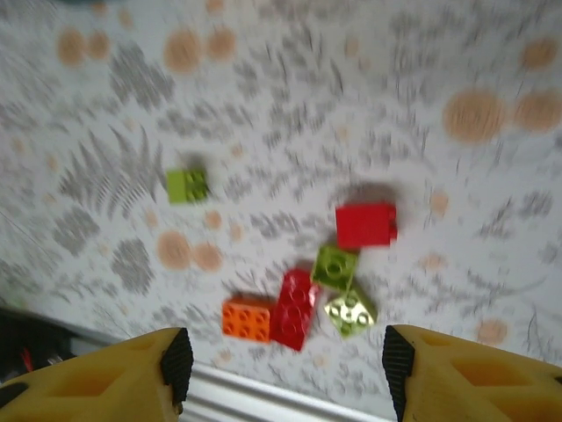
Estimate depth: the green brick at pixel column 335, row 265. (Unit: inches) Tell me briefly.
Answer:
Close to 10.9 in.
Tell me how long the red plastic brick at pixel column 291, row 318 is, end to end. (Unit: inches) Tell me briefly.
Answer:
Roughly 2.6 in at its longest.
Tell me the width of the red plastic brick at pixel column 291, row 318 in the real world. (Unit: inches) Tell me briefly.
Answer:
I'd estimate 1.3 in.
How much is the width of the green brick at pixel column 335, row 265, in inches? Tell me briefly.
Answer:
I'd say 1.3 in.
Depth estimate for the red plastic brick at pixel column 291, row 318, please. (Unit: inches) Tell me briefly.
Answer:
Maybe 11.4 in.
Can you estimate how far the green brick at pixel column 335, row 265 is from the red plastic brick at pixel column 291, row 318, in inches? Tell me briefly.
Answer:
Around 2.3 in, point to point.
